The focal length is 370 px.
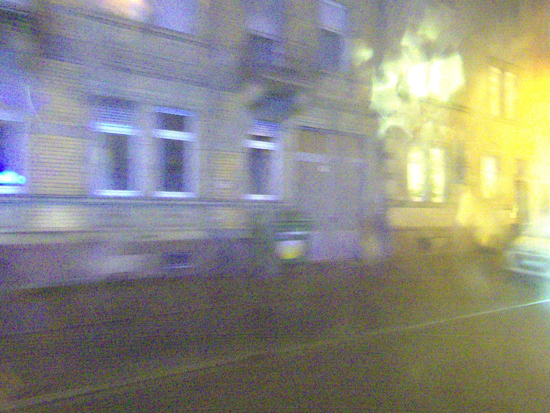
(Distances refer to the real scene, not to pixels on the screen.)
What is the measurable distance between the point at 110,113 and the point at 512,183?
49.2 ft

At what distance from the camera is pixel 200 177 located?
28.8 feet

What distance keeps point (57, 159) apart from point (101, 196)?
103cm

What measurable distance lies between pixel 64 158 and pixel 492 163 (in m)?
14.8

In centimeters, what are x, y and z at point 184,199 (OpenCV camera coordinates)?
(-207, -16, 859)

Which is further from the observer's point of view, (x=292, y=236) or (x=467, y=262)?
(x=467, y=262)

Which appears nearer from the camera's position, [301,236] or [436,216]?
[301,236]

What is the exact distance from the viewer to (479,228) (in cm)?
1345

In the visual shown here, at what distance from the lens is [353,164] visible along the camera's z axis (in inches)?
441

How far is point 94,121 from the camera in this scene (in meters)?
8.02

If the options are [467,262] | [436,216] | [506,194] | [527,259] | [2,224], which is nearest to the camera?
[2,224]

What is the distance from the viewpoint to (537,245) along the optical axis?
26.8 feet

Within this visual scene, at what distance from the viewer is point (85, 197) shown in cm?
763

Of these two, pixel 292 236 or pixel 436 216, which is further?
pixel 436 216

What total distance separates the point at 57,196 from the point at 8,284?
1.72 metres

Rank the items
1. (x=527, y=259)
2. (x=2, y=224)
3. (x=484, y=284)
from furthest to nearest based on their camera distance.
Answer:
(x=527, y=259) > (x=484, y=284) > (x=2, y=224)

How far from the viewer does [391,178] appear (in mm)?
11382

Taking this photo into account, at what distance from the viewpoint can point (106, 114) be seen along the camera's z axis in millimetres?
8136

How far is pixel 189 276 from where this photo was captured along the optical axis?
8.35m

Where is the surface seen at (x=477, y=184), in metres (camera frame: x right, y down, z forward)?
(7.81, -0.82, 13.58)

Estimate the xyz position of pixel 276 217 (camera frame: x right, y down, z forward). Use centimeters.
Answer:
(4, 24, 824)

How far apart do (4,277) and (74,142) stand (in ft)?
8.83

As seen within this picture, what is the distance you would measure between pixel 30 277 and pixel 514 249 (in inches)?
411
